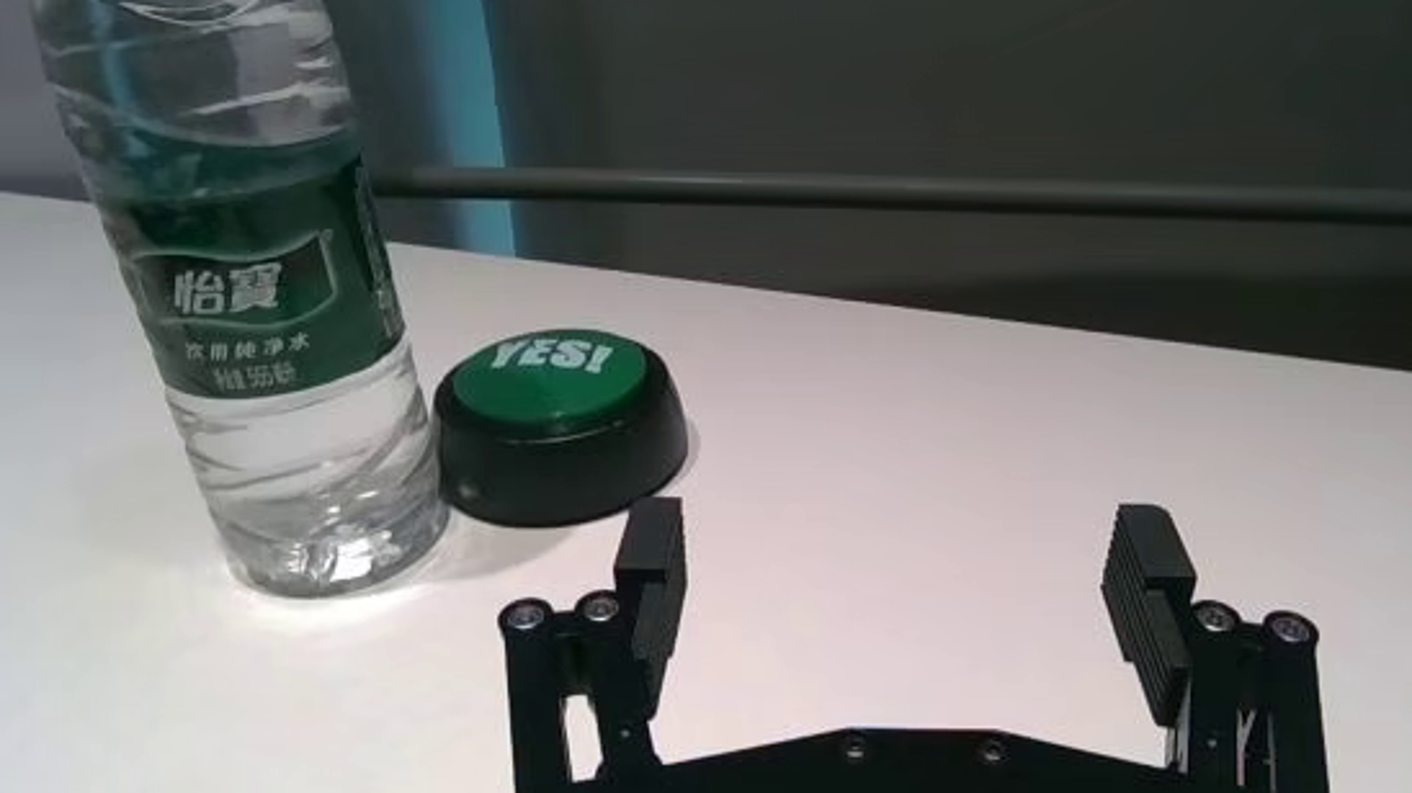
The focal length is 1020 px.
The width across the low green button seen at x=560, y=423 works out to 8cm.
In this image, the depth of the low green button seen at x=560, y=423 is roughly 32cm.
